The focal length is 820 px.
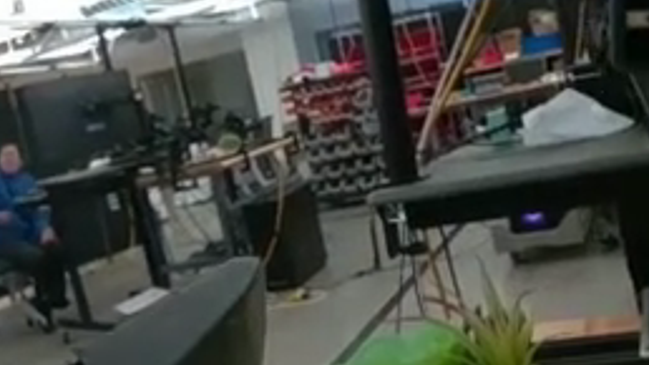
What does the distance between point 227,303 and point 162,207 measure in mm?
5073

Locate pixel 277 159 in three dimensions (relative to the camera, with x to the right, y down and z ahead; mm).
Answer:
(-276, -144, 5069)

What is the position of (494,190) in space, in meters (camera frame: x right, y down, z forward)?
(0.245, 0.010, 1.156)

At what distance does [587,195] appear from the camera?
1.062 m

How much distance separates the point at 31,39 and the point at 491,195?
5385 mm

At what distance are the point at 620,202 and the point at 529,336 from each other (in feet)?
2.058

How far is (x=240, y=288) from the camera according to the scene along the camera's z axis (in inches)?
3.81

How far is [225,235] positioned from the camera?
4.994 meters

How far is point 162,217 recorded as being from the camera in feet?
16.623

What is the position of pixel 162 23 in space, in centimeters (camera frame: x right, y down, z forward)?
(-111.5, -110.7, 572.5)

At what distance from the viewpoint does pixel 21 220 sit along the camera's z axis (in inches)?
197.68

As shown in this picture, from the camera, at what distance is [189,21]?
18.785 feet

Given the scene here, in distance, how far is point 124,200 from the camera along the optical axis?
5.094m

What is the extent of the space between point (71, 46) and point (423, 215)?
5194 mm

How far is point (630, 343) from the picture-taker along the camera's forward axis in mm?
796

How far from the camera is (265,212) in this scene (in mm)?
4927
